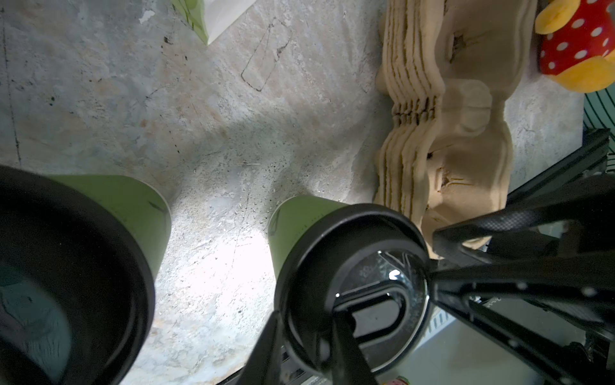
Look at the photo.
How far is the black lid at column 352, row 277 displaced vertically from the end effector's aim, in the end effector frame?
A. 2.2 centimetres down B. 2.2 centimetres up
B. 2.2 centimetres up
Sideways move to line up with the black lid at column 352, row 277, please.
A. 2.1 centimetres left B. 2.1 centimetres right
B. 2.1 centimetres right
